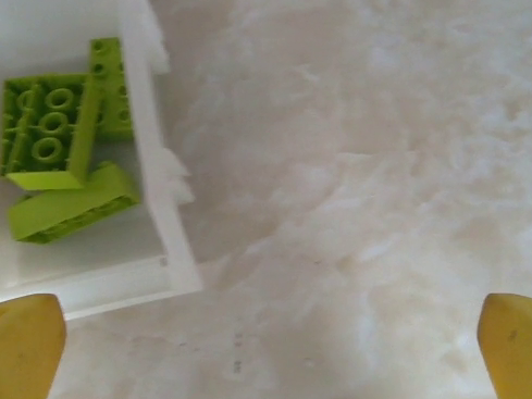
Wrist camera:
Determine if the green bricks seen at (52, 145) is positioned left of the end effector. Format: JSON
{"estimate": true}
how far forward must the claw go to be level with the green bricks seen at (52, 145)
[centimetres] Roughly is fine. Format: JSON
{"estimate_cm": 14}
